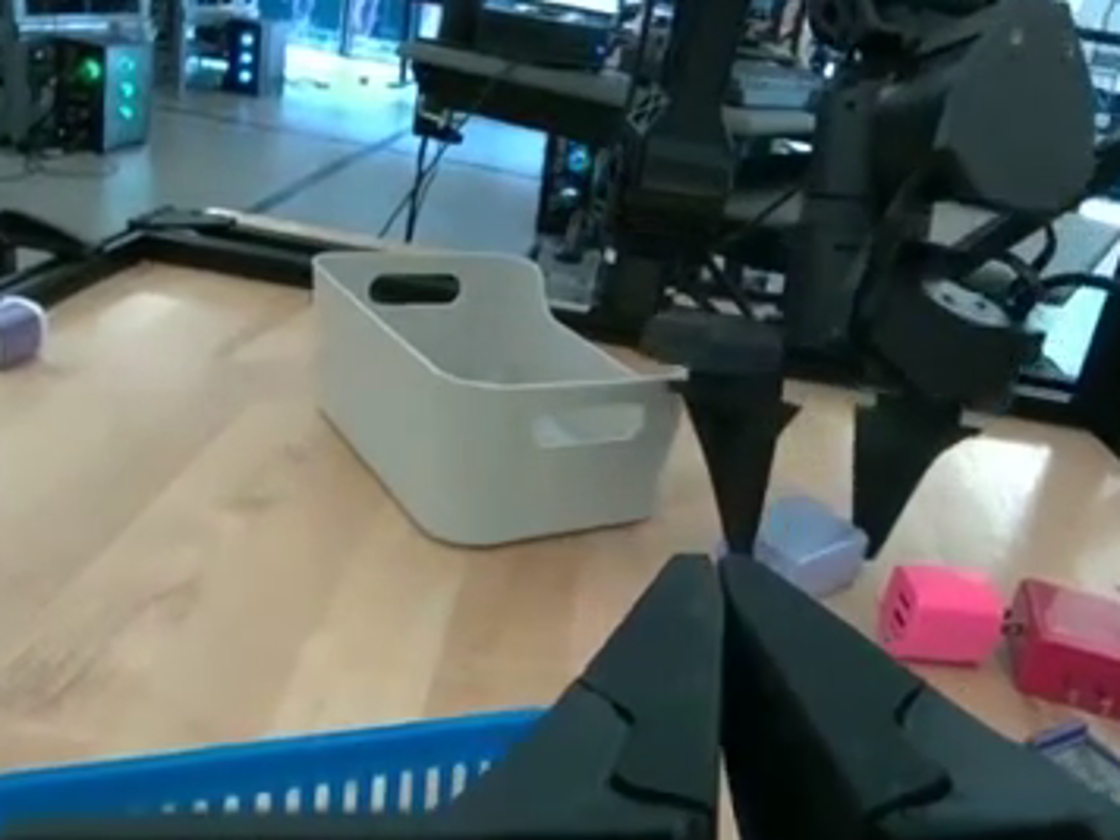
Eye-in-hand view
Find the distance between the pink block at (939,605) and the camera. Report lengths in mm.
Around 427 millimeters
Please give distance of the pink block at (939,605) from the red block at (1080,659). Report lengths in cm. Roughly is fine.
Around 6 centimeters
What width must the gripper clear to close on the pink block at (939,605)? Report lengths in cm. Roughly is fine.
Around 5 centimeters
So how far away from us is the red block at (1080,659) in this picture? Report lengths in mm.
Around 418 millimeters
